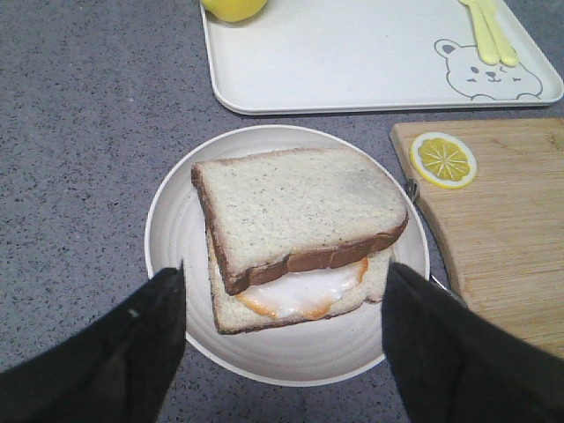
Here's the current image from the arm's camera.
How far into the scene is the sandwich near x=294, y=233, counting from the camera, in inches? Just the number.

11.0

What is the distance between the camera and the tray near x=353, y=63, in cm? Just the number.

45.6

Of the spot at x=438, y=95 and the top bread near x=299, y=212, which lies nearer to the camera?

top bread near x=299, y=212

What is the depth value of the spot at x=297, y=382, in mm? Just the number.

256

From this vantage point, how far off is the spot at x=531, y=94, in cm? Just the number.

47.0

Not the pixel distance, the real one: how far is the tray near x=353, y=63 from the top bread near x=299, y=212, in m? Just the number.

0.230

